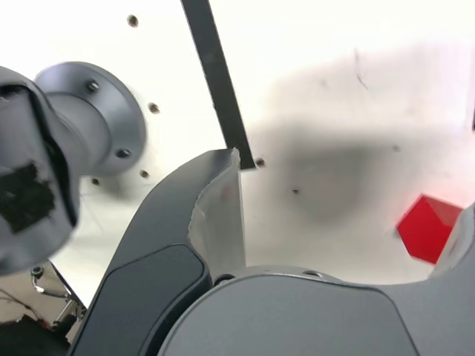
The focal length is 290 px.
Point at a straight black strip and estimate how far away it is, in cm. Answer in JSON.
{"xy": [198, 12], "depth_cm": 20.5}
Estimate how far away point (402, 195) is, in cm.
25.2
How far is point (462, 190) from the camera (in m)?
0.24
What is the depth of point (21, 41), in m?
0.24
